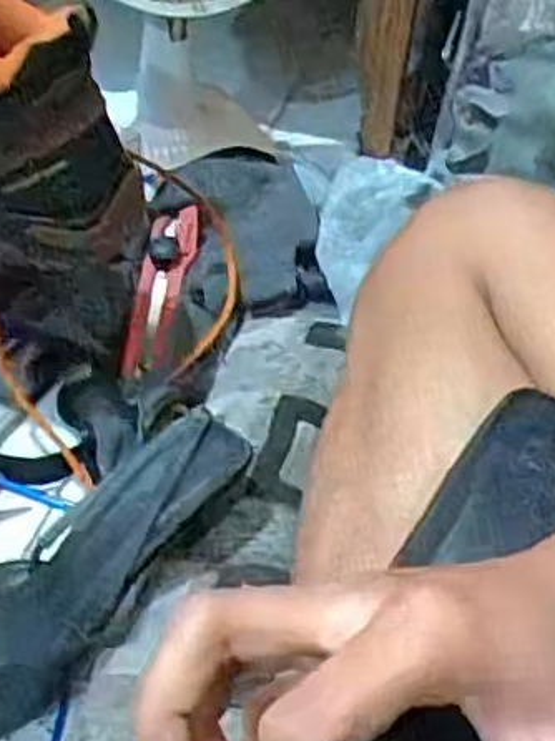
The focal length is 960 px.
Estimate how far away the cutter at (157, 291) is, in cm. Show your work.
Edges: (183, 207), (137, 377)
Real span across the line of sight ≈ 11.5 cm
Span in pixels = √((183 − 137)² + (377 − 207)²) = 176 px
Depth = focal length × real span / span in pixels = 960 × 11.5 / 176 = 62.7 cm
